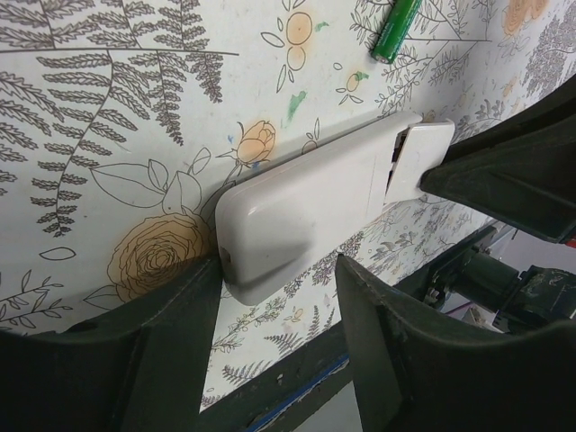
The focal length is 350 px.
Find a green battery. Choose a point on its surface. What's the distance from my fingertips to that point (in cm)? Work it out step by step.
Where the fingertips would meet: at (277, 262), depth ≈ 14.9 cm
Green battery: at (400, 18), depth ≈ 15.0 cm
Ahead = object depth - fingertip depth = 15.0 - 14.9 = 0.1 cm
Right of the fingertips ≈ 5.3 cm
Down from the fingertips ≈ -10.4 cm
Total distance = √(ahead² + right² + down²) = √(0.1² + 5.3² + (-10.4)²) = 11.7 cm
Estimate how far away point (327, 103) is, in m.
0.15
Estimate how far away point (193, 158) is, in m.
0.12
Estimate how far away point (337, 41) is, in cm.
14.2
